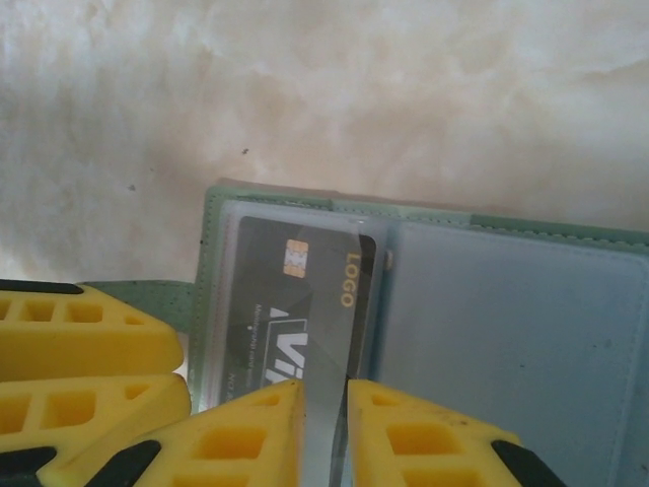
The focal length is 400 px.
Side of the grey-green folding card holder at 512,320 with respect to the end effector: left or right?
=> right
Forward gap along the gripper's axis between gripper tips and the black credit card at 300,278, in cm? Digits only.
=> 4.0
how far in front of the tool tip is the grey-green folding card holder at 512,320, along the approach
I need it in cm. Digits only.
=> 0.6
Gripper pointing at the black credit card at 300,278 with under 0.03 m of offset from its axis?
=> Yes.
